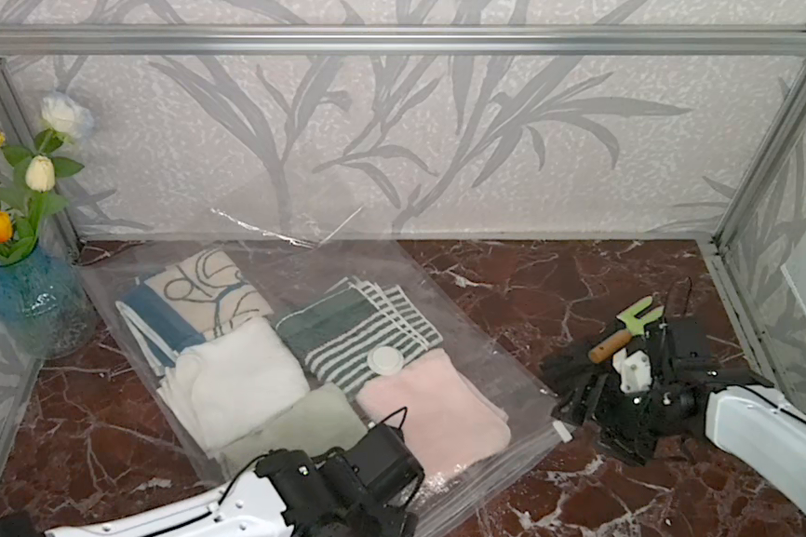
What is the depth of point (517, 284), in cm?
116.7
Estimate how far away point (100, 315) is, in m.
1.090
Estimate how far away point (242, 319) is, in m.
1.069
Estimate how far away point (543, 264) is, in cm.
120.0
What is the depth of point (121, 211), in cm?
122.6
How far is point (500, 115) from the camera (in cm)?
109.1
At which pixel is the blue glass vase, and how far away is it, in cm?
(39, 305), 99.1 cm
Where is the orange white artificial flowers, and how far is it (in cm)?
(32, 173), 90.2 cm
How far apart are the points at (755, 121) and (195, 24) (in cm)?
87.7
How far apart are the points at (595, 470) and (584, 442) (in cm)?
4.1
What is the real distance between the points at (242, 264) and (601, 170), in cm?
63.9
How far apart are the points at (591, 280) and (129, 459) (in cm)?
79.1
